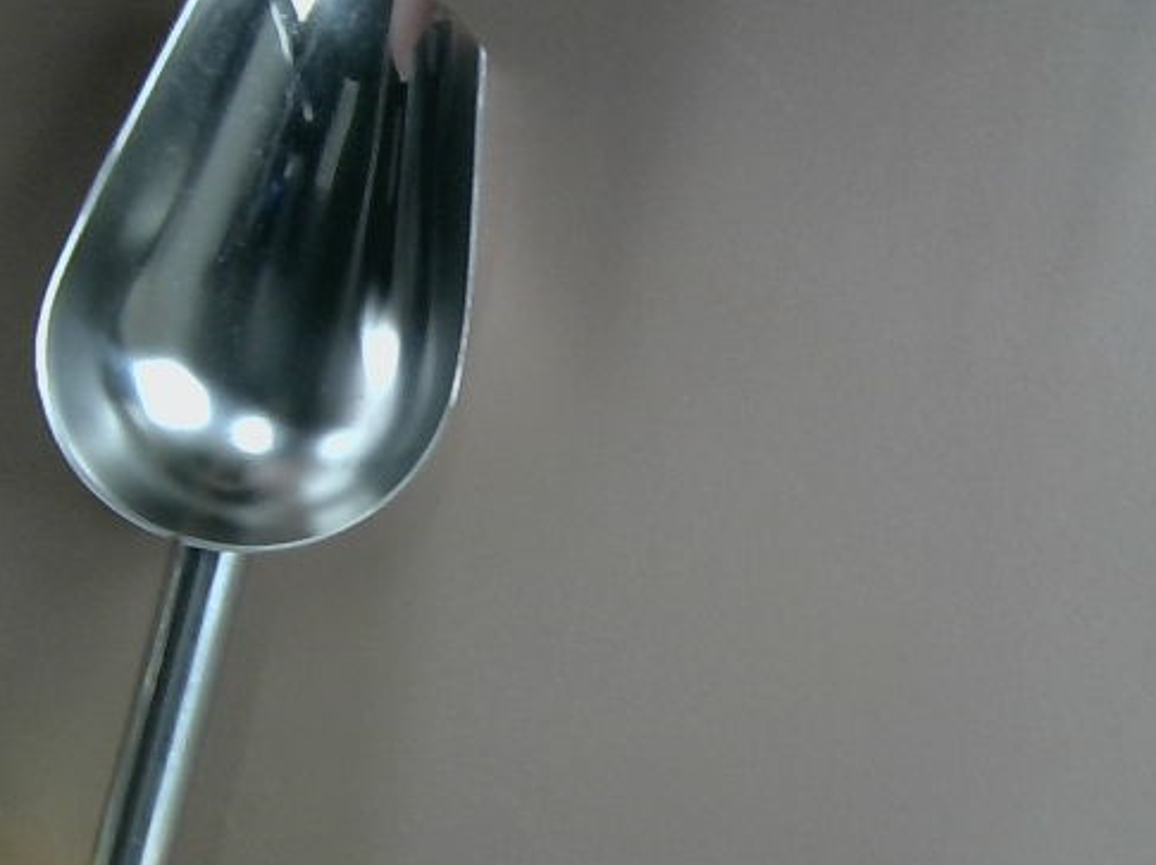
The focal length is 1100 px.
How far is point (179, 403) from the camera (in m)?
0.272
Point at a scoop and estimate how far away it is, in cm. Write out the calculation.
Position in the image: (249, 339)
Edge pixels: (36, 349), (379, 504)
Apparent span = √((379 − 36)² + (504 − 349)²) = 376 px
Actual span ≈ 8.7 cm
Distance = focal length × actual span ÷ apparent span = 1100 × 8.7 ÷ 376 = 25.5 cm
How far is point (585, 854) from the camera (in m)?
0.331
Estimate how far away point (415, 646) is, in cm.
31.8
